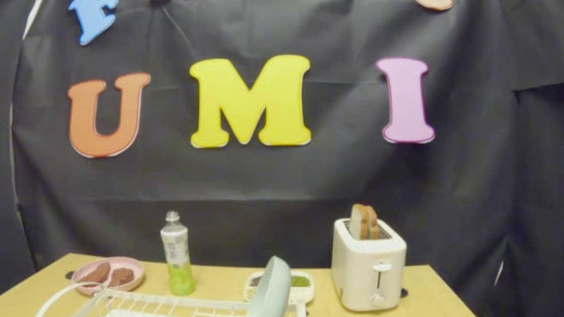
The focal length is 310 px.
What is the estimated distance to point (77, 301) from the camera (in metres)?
0.548

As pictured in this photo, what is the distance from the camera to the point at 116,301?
0.541m

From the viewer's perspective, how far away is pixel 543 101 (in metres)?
0.688

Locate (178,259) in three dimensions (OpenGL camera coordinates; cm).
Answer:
(-24.2, -25.7, -65.4)

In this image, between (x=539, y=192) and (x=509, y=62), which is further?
(x=509, y=62)

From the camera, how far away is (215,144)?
2.949 ft

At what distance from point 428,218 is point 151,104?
956 mm

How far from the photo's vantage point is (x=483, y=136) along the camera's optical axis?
876 mm

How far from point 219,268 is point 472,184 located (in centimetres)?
85.2

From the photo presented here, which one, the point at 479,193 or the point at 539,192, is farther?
the point at 479,193

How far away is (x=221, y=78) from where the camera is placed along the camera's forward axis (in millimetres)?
899

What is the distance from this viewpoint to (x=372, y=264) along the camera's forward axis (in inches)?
21.76

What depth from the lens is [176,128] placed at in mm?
899

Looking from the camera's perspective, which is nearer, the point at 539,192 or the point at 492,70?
the point at 539,192

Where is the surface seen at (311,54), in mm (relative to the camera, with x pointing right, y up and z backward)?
(85, 367, -899)

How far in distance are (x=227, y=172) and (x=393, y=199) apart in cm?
50.1

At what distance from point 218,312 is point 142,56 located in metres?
0.888

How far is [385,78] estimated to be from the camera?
892 millimetres

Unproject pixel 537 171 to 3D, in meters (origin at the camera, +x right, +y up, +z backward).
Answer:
(0.782, -0.001, -0.722)

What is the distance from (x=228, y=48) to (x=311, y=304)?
33.10 inches

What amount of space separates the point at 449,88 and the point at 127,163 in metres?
1.051
